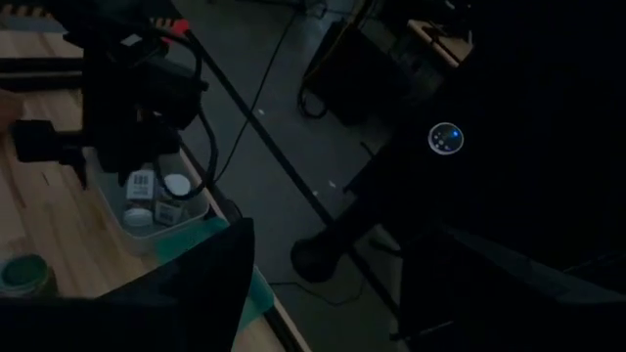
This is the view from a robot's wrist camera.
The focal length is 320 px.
Operator: Suppose you drive the end effector forward by 34 cm. Would you still come up short of the green-lidded jar at (x=26, y=275)?
Robot: no
Operator: Exercise: find the lateral displacement from the fingertips to the green-lidded jar at (x=26, y=275). Report lengths in centimeters.
Robot: left 34.8 cm
Operator: in the cam frame, jaws up or down toward the green-lidded jar at (x=26, y=275)
Robot: down
